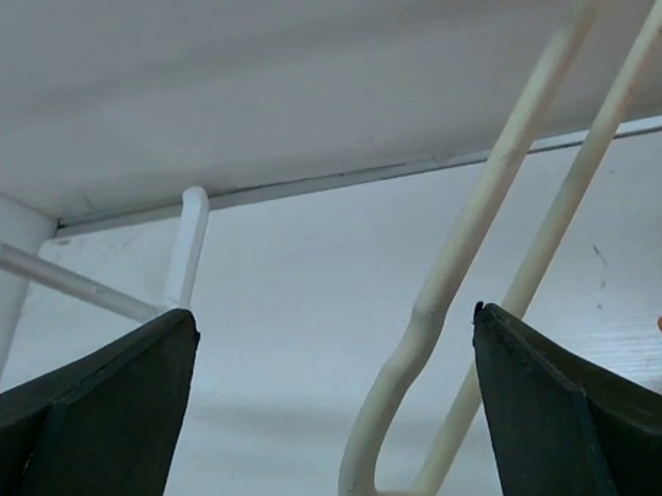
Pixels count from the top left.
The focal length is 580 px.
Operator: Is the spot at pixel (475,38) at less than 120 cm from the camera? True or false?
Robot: True.
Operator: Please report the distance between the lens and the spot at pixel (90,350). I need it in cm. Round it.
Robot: 79 cm.
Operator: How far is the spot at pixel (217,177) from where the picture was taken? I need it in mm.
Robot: 763 mm.
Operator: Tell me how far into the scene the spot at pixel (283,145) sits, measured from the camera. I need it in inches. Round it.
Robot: 27 in.
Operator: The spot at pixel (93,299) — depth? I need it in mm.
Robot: 619 mm.
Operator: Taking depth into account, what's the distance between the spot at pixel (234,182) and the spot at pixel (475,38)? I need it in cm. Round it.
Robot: 39 cm.
